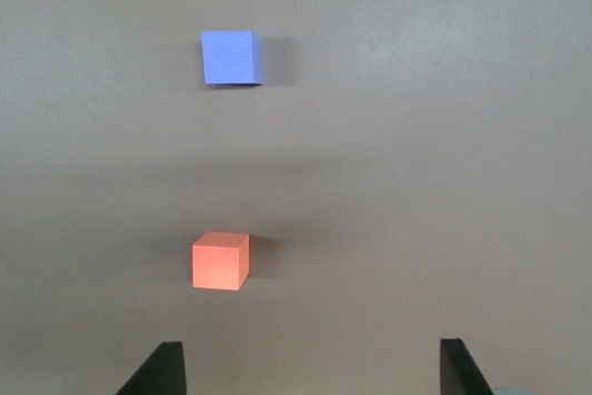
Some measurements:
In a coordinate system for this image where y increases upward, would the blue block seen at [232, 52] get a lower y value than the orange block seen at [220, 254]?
no
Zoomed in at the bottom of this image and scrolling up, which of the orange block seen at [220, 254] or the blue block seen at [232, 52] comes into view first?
the orange block
